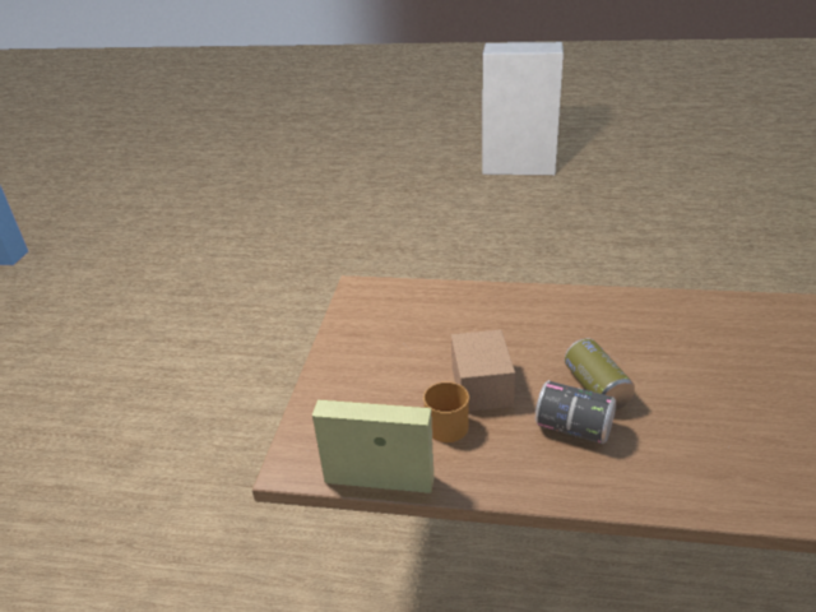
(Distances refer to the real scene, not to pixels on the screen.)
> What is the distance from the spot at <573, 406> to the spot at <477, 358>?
7.0 in.
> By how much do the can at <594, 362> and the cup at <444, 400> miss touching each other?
7.9 in.
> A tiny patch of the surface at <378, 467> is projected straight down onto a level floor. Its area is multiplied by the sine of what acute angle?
0 degrees.
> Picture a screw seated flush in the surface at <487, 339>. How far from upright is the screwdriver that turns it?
0 degrees.
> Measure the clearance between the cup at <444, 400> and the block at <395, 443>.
2.7 in.
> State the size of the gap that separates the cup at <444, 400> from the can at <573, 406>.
4.1 in.
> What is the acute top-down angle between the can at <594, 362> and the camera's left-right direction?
71 degrees.
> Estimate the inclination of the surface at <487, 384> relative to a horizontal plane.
90 degrees.
